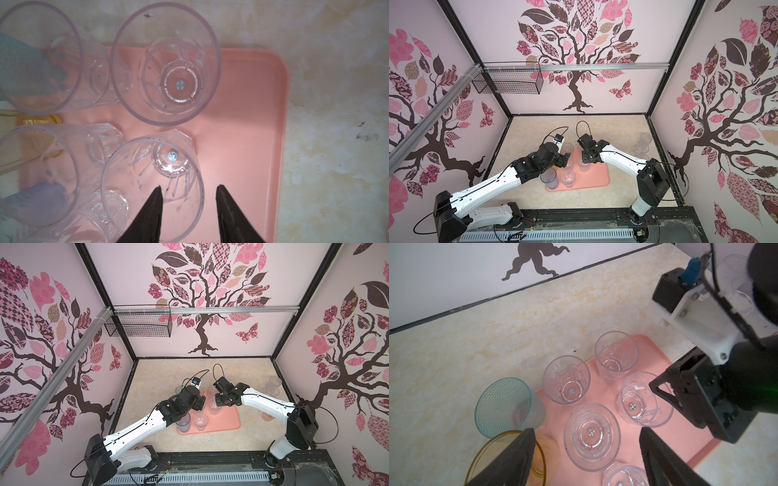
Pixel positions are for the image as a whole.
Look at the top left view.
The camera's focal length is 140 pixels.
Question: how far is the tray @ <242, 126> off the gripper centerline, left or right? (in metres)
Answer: 0.074 metres right

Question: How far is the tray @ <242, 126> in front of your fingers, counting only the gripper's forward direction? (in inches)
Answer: 3.8 inches

